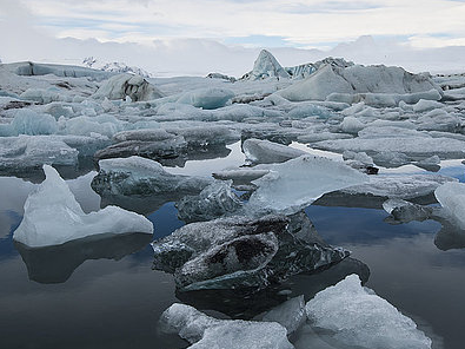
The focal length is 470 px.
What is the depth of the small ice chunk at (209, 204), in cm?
270.7
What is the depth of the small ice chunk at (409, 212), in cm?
271.1
